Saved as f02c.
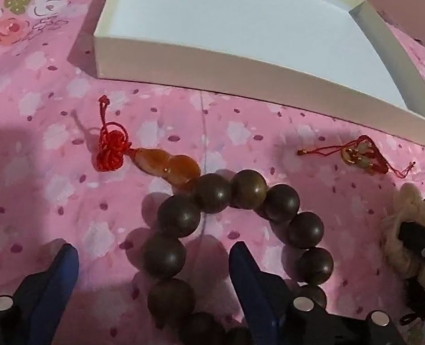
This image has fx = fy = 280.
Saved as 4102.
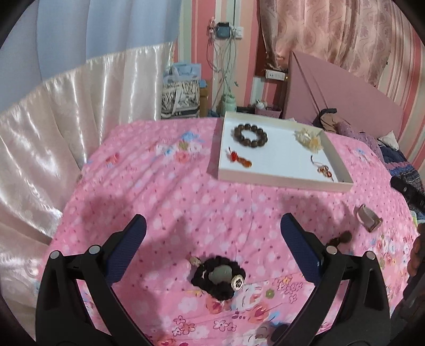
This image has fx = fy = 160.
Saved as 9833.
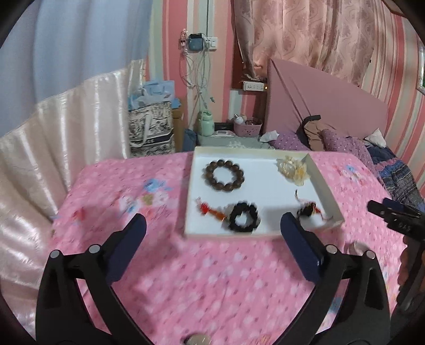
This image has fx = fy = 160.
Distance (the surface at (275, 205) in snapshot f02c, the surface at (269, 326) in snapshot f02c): 74 millimetres.
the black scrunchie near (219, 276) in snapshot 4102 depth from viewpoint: 176 millimetres.
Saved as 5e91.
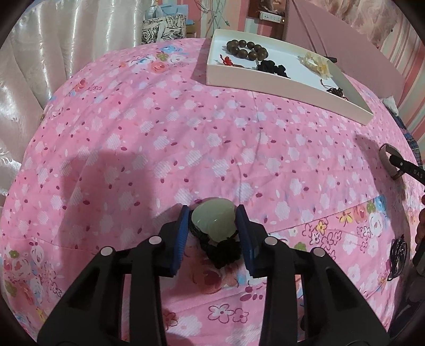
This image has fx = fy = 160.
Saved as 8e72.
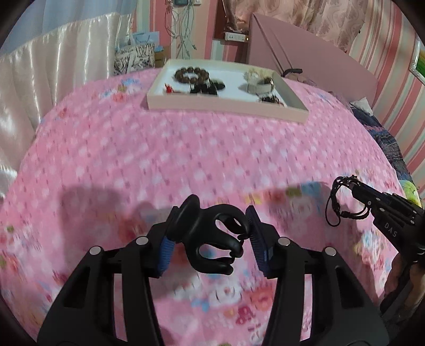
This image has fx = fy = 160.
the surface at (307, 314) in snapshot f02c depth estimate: 70 millimetres.
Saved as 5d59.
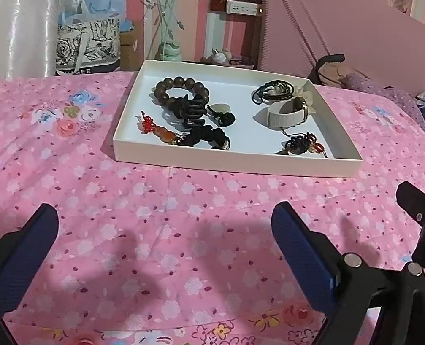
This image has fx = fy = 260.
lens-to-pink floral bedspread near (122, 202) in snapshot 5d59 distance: 257 millimetres.
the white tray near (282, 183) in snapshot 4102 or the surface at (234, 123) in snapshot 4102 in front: The white tray near (282, 183) in snapshot 4102.
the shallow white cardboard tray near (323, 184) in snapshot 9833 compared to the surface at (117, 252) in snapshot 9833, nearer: The surface at (117, 252) in snapshot 9833.
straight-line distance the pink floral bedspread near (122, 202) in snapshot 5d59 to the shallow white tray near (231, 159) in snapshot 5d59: 130 millimetres.
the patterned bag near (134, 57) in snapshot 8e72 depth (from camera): 570 millimetres.
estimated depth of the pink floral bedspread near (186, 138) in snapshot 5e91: 158 millimetres.
